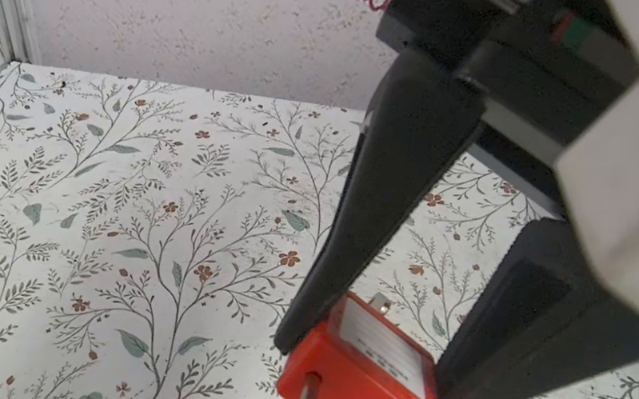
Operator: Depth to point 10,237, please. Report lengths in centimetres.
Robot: 44.4 centimetres
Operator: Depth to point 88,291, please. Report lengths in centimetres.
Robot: 40.9 centimetres
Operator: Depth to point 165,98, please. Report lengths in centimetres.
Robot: 66.2 centimetres
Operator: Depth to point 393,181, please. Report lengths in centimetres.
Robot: 13.2 centimetres
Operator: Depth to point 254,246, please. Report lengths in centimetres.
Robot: 47.6 centimetres
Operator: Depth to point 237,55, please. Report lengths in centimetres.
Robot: 73.3 centimetres
